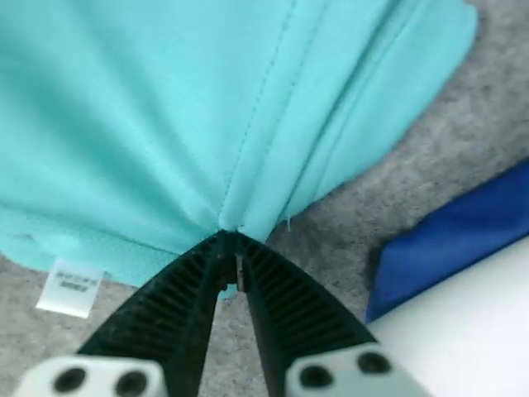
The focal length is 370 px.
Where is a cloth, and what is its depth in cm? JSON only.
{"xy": [207, 107], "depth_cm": 11.8}
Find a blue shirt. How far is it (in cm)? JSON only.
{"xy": [462, 240], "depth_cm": 11.3}
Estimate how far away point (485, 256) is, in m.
0.11
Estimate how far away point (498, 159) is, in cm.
11.9
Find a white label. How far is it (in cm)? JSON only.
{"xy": [73, 287], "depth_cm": 15.1}
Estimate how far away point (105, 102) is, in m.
0.12
